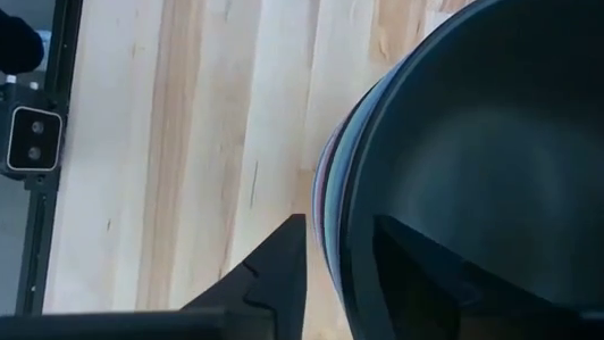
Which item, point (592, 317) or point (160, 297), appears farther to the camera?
point (160, 297)

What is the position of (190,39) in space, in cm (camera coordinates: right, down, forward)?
(-8.9, -10.4, 29.5)

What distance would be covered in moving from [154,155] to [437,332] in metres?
0.27

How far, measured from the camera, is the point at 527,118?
0.15 meters

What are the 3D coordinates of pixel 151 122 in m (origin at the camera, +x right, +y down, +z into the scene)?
(-0.118, -0.038, 0.294)

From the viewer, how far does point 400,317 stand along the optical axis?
86mm

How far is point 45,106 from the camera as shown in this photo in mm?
278

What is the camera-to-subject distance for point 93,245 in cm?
29.4

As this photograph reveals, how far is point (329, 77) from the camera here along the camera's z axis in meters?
0.29

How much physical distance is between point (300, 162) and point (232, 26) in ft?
0.40

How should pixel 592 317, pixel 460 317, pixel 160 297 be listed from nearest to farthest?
1. pixel 592 317
2. pixel 460 317
3. pixel 160 297

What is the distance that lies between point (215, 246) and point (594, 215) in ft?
0.80

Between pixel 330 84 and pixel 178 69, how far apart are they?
0.398 feet

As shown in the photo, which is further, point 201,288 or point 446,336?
point 201,288

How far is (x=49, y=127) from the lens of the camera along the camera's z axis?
272 millimetres

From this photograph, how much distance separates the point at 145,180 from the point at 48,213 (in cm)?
8.0

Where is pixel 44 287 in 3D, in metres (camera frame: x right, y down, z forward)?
(-0.201, 0.091, 0.293)

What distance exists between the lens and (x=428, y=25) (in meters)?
0.30

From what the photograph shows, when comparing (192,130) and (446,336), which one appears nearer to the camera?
(446,336)

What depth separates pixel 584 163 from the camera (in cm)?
15.4

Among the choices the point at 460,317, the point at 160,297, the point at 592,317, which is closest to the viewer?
the point at 592,317

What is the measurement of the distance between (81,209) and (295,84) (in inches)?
7.69

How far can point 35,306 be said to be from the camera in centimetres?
29.3
